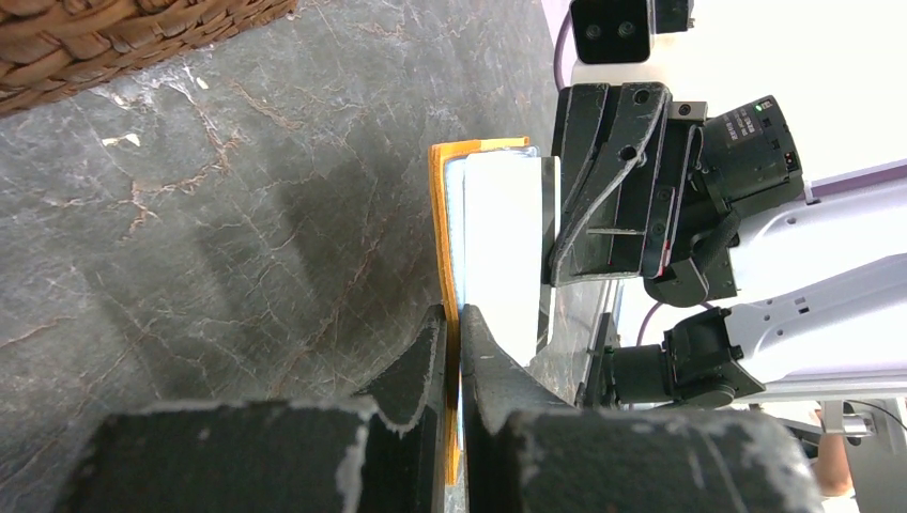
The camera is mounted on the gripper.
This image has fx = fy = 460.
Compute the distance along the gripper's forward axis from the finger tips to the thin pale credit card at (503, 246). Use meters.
~0.023 meters
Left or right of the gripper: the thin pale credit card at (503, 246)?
right
